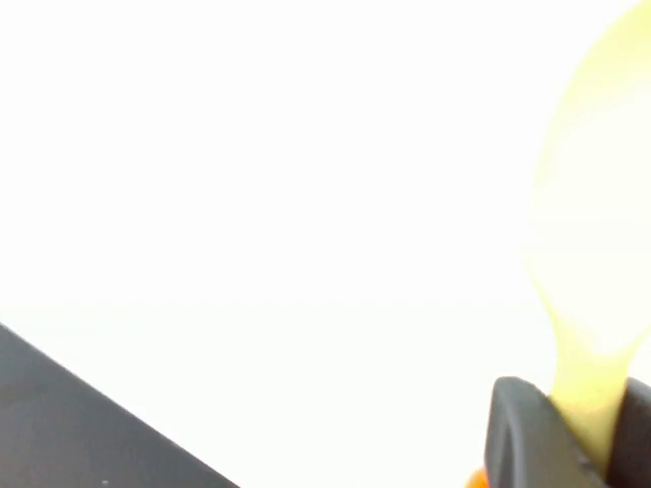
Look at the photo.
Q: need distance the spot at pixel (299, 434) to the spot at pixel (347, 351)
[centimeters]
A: 7.2 centimeters
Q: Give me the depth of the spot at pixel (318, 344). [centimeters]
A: 35.1 centimeters
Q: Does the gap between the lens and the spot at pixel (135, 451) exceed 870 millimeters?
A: no
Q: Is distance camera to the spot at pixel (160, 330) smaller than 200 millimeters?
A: no
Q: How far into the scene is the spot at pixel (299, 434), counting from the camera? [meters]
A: 0.377 meters
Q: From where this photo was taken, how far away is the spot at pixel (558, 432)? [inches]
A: 3.6 inches
